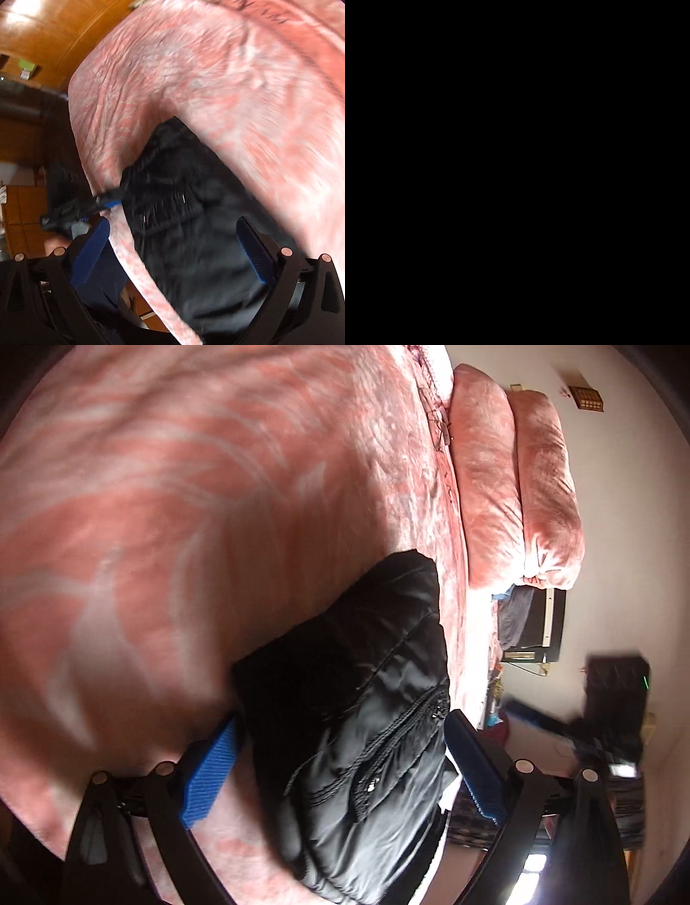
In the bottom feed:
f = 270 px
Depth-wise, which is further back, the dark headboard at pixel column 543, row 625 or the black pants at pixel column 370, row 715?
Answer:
dark headboard
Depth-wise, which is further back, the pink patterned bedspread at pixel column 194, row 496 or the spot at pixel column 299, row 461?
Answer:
spot at pixel column 299, row 461
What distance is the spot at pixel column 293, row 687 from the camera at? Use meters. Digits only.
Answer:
0.102
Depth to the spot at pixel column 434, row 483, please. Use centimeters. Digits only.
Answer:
33.4
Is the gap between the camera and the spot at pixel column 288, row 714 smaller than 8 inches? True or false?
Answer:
true
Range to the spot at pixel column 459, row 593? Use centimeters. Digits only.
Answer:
46.0
